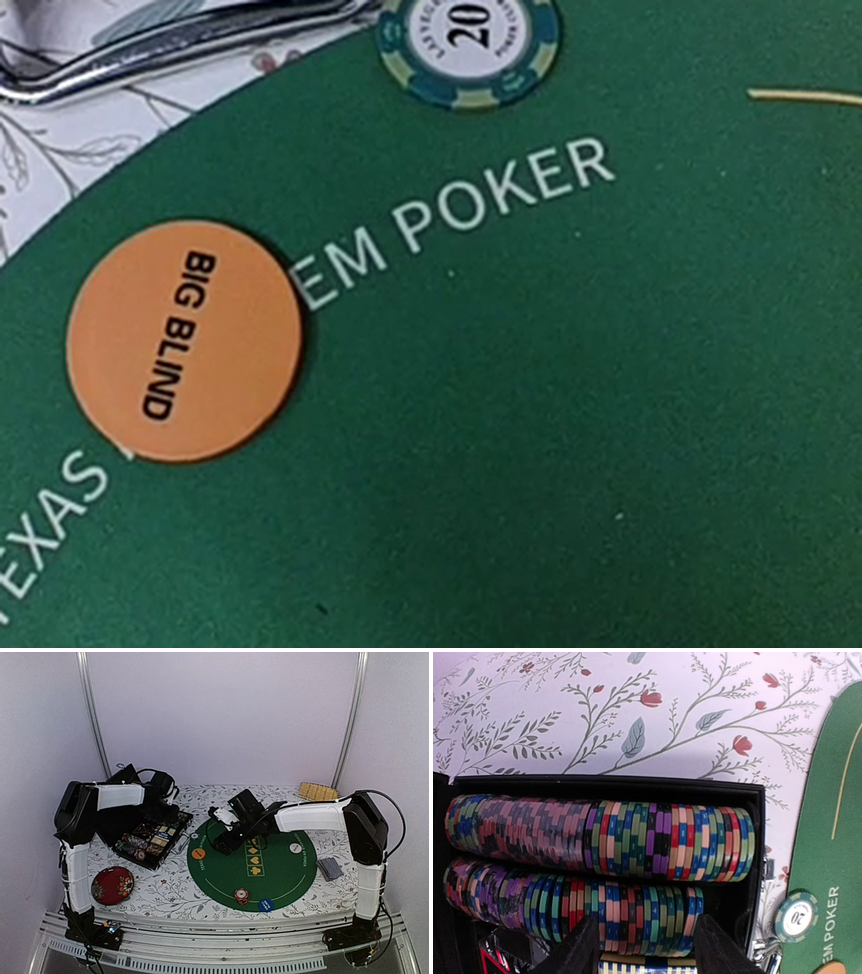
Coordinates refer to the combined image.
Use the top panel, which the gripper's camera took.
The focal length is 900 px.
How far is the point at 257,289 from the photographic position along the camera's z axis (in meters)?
0.18

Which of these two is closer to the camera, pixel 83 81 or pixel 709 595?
pixel 709 595

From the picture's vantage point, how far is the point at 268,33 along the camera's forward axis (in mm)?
190

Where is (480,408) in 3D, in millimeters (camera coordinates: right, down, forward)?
(9, 16, 172)

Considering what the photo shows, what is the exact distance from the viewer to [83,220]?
18.4cm

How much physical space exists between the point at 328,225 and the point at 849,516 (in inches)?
4.78

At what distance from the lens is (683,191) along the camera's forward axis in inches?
7.20

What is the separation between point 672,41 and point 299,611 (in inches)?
5.72

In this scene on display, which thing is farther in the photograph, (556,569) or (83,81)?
(83,81)

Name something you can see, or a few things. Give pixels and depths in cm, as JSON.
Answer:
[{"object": "orange BIG BLIND disc", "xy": [186, 340], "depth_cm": 17.3}]

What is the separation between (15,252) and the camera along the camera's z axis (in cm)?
18.2

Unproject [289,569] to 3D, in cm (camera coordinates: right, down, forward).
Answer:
(-2.7, 4.7, 16.5)

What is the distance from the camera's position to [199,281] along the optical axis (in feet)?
0.58

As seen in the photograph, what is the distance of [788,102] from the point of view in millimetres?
188

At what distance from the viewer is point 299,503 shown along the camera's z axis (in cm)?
16.9
